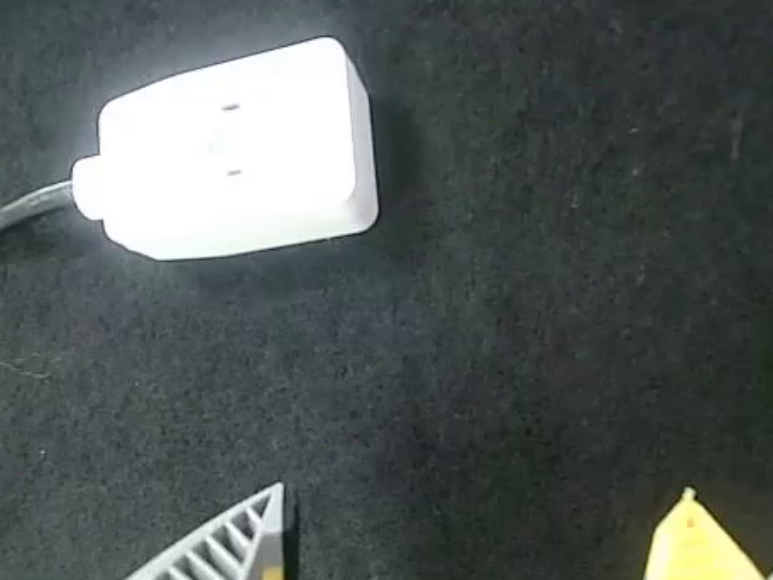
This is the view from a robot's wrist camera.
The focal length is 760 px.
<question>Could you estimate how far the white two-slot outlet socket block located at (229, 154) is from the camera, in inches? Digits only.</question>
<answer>4.6</answer>
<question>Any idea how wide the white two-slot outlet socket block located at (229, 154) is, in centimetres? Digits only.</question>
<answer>2.9</answer>
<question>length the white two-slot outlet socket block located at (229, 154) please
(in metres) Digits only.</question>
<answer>0.051</answer>
